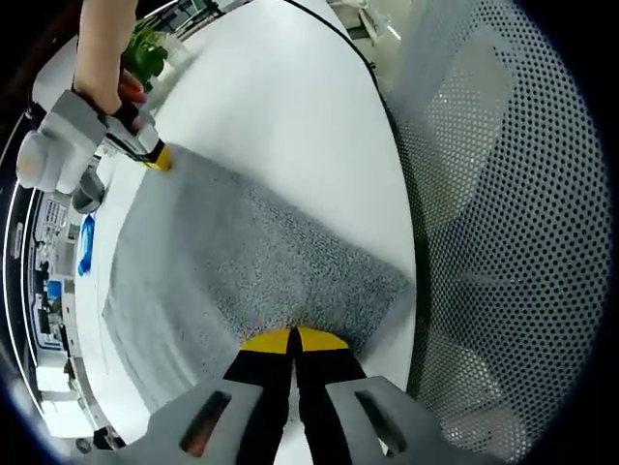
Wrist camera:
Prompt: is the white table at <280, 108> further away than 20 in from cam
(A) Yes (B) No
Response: B

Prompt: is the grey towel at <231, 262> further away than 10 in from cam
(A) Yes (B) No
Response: B

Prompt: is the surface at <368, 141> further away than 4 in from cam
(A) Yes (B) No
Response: A

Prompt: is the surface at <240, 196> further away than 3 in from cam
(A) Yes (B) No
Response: A

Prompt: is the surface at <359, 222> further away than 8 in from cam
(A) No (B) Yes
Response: A

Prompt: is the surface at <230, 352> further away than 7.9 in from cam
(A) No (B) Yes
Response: A

